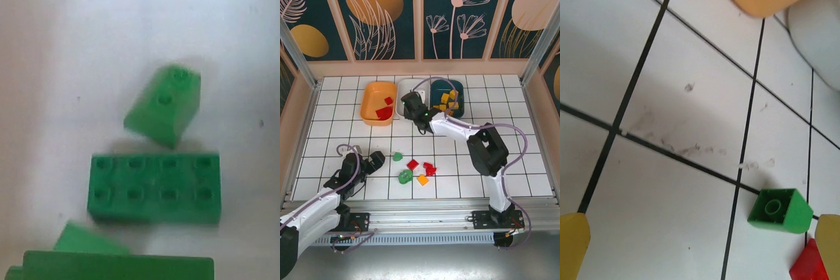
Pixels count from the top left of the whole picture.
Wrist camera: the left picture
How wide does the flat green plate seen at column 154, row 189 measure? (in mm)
My estimate is 34 mm.

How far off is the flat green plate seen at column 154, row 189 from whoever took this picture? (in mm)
It's roughly 208 mm from the lens.

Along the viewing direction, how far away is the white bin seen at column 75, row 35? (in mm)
It's about 280 mm away.

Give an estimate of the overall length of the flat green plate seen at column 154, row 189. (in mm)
It's 63 mm long.

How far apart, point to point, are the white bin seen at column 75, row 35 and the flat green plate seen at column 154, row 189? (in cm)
Best guess: 12.8 cm.

